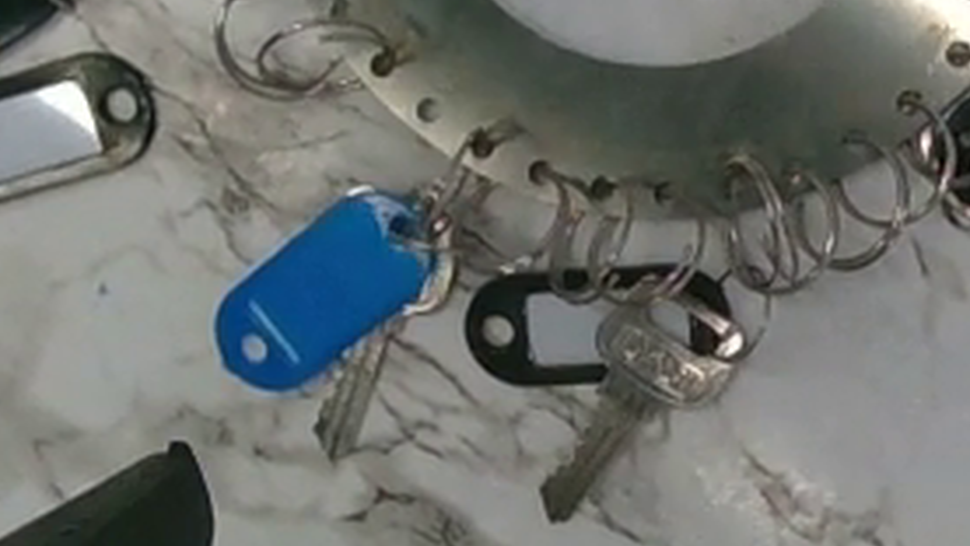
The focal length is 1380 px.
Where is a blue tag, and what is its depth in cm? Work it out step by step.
Position in the image: (355, 267)
Edge pixels: (285, 245), (363, 339)
Size in the image = sqrt((363 - 285)^2 + (339 - 245)^2) = 122 px
Real size ≈ 2.3 cm
Distance from the camera = focal length * real size / size in the image = 1380 * 2.3 / 122 = 26.0 cm
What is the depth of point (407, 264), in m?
0.250
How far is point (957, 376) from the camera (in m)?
0.249
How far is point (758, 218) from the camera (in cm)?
24.4
